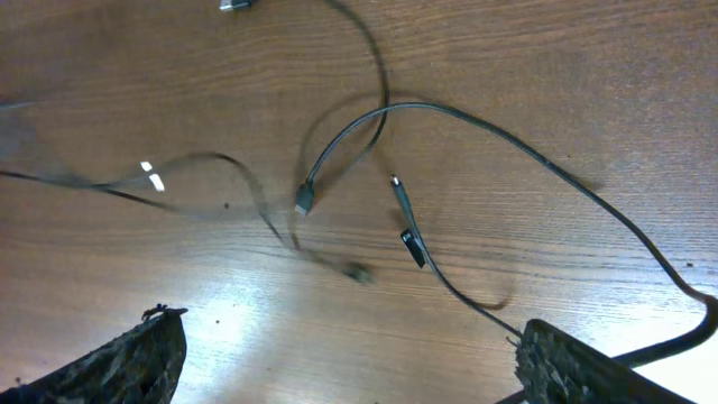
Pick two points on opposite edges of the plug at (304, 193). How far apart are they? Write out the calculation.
True size ≈ 3.2 cm
Opposite edges: (302, 214), (306, 182)
Apparent size = √((306 - 302)² + (214 - 182)²) = 32 px
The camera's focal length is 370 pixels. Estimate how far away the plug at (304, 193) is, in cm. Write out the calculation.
Distance = focal length × true size / apparent size = 370 × 3.2 / 32 = 37.0 cm
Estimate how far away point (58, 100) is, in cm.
43.0
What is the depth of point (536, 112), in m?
0.26
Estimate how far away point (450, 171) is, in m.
0.29
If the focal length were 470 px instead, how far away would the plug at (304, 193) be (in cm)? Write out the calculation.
Distance = focal length × true size / apparent size = 470 × 3.2 / 32 = 47.0 cm
